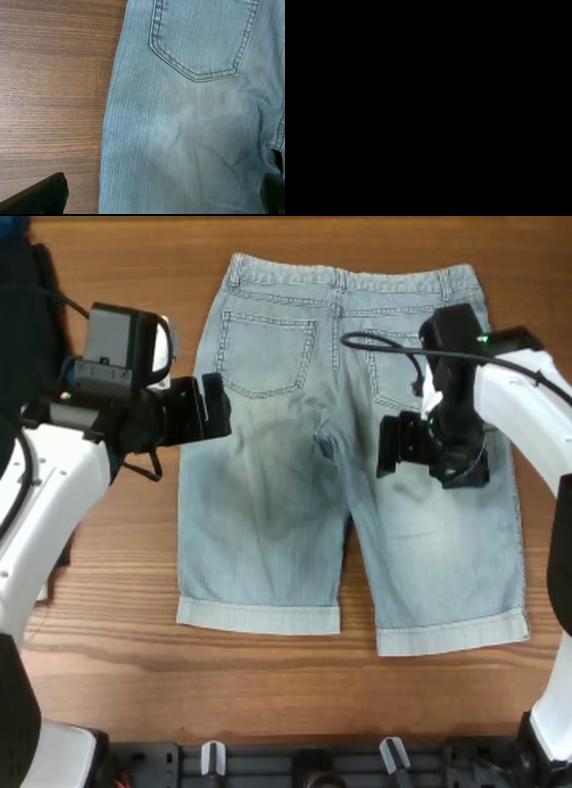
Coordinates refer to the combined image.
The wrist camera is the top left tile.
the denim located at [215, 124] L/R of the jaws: Right.
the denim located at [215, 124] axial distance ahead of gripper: 14.8 cm.
